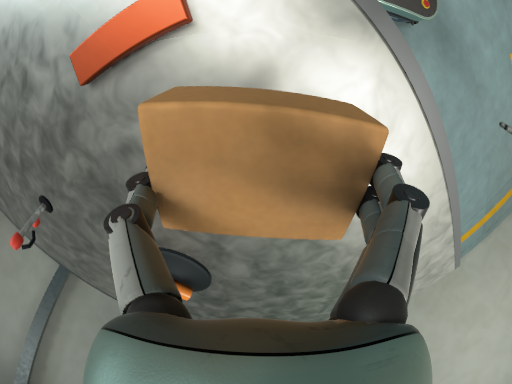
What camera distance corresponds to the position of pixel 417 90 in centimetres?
17.7

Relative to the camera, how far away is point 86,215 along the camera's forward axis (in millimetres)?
326

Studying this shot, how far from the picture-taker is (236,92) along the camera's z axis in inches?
3.87

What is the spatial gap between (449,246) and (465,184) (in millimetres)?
1634

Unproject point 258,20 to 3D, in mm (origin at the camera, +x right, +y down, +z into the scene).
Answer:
(2, -166, 152)

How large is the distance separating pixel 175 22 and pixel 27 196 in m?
0.586

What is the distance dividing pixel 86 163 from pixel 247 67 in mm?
284

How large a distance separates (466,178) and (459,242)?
1553mm

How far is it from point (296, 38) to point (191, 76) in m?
0.115

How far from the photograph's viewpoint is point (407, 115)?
19.9cm

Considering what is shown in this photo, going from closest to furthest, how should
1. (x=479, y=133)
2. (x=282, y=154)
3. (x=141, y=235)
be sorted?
(x=141, y=235) < (x=282, y=154) < (x=479, y=133)

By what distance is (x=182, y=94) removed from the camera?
9.0 cm

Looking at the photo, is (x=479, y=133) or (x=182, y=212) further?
(x=479, y=133)

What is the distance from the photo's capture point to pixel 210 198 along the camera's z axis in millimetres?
107

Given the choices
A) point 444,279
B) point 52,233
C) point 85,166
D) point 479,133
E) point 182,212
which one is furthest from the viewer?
point 444,279

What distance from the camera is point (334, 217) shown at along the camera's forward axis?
4.51 inches

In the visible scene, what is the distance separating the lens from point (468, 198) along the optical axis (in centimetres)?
129.2

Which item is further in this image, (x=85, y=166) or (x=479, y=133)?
(x=479, y=133)

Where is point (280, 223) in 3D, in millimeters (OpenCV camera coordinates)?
(14, 18, 117)

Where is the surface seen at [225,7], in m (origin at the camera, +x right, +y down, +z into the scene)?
(-0.030, -0.179, 0.143)

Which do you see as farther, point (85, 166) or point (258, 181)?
point (85, 166)

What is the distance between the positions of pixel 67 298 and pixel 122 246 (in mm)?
3652

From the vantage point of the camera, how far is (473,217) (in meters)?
1.459
